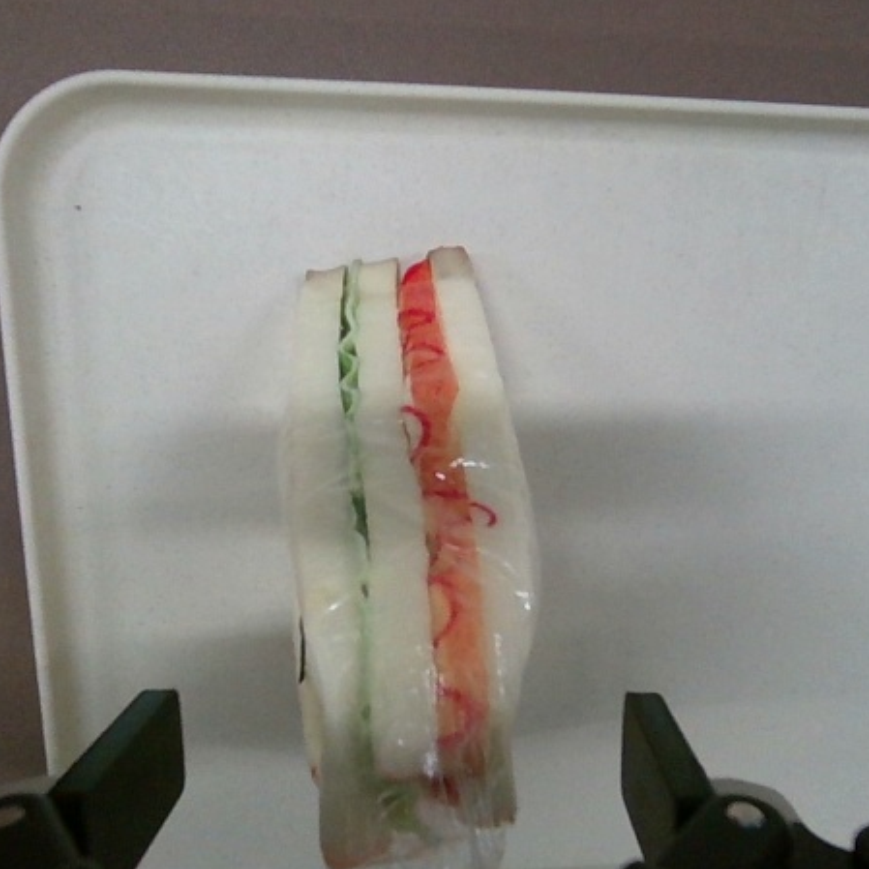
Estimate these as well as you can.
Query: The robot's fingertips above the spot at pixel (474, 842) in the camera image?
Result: Yes.
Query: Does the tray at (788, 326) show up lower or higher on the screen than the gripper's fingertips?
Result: Higher.
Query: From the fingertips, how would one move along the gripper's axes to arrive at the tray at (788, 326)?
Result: Right by 11.3 cm, up by 8.2 cm, forward by 8.3 cm.
